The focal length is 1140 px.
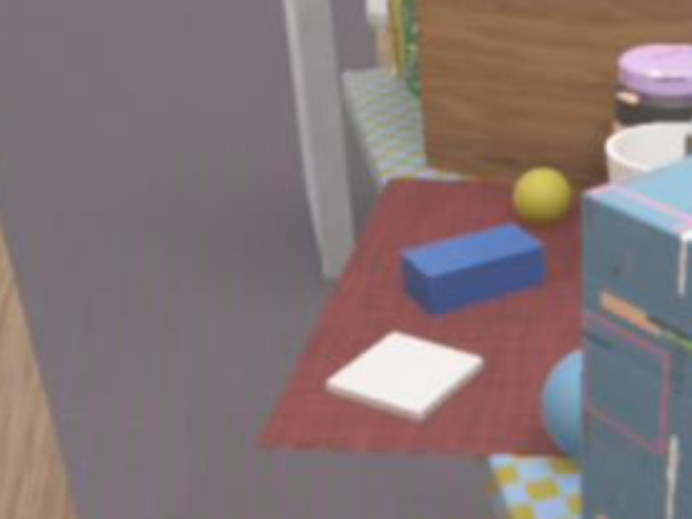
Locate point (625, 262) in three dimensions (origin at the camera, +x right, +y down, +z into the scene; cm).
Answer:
(8.5, 0.1, 34.4)

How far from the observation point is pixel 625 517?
383mm

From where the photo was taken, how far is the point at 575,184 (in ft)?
2.714

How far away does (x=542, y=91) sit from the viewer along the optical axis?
81.4 centimetres

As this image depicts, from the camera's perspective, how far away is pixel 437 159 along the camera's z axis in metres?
0.899

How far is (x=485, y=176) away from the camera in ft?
2.877

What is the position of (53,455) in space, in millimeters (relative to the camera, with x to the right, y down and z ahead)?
(-311, 212, 1288)

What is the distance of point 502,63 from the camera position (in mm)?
826

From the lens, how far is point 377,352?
25.51 inches

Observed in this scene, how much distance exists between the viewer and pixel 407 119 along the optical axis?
1019 mm

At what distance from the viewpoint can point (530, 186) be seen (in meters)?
0.773
